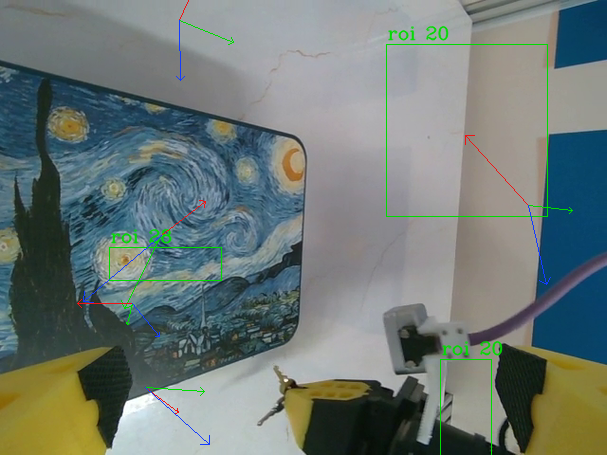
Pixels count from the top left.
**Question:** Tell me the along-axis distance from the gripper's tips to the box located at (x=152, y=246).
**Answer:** about 7.1 centimetres

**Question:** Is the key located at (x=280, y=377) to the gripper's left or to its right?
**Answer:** left

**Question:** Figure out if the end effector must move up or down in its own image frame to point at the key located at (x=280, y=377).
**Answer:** down

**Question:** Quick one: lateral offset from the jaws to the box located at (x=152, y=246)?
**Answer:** left by 6.9 centimetres

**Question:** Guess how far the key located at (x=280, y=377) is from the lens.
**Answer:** about 31.9 centimetres

